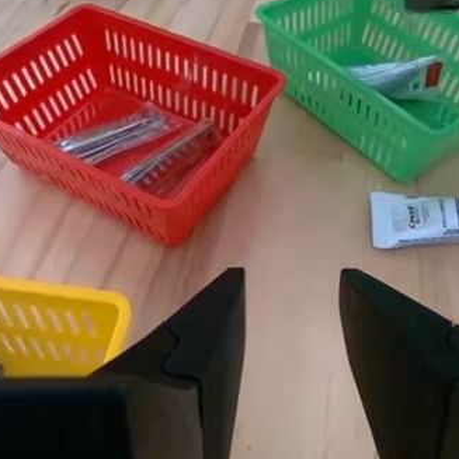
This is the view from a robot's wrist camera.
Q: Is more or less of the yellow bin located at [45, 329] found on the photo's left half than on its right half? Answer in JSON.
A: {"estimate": "more"}
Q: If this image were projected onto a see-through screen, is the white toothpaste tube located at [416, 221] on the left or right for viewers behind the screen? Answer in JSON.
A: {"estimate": "left"}
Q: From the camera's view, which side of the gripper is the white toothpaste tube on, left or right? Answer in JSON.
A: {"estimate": "right"}
